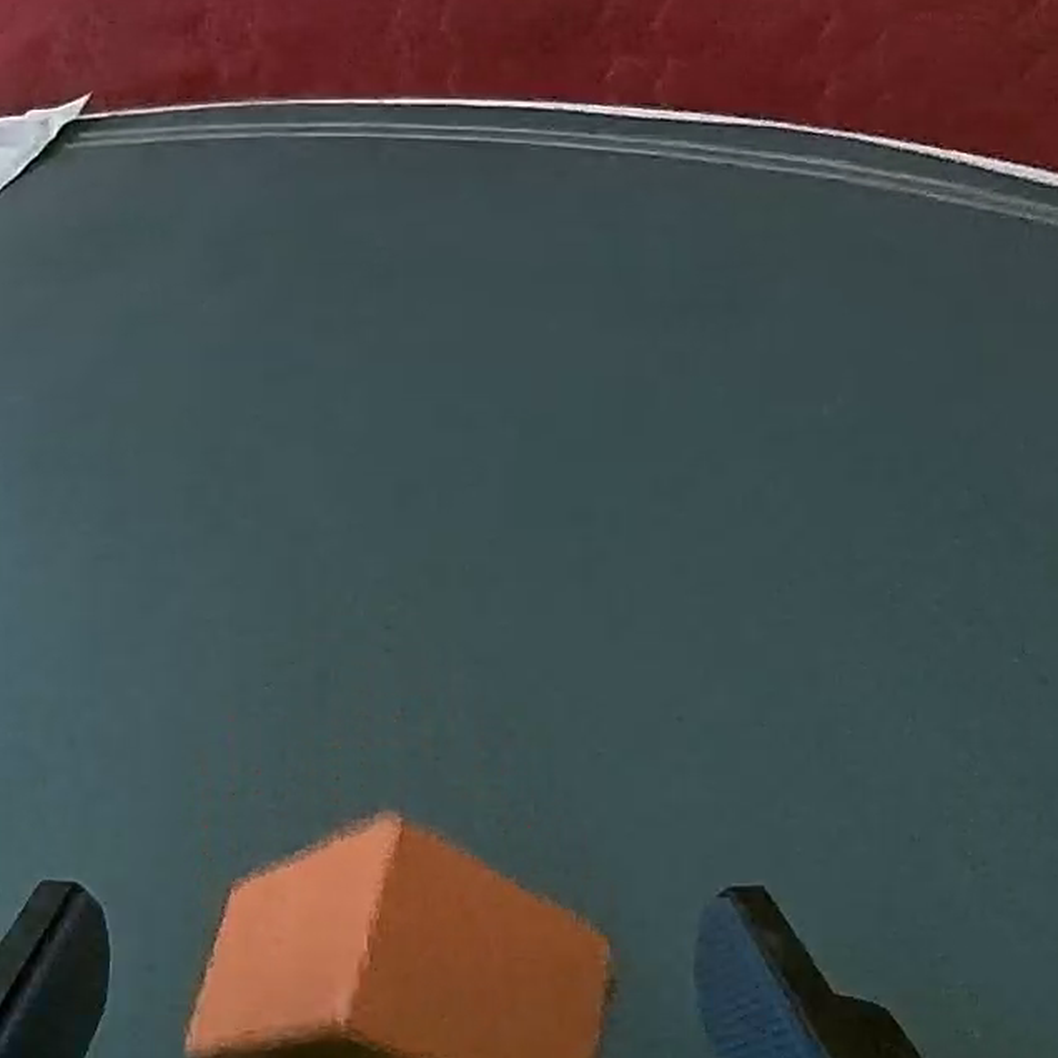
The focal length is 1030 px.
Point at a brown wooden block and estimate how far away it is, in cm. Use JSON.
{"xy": [380, 942], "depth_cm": 11.2}
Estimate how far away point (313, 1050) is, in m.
0.113
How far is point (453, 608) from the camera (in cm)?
19.1
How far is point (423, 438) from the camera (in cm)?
22.9
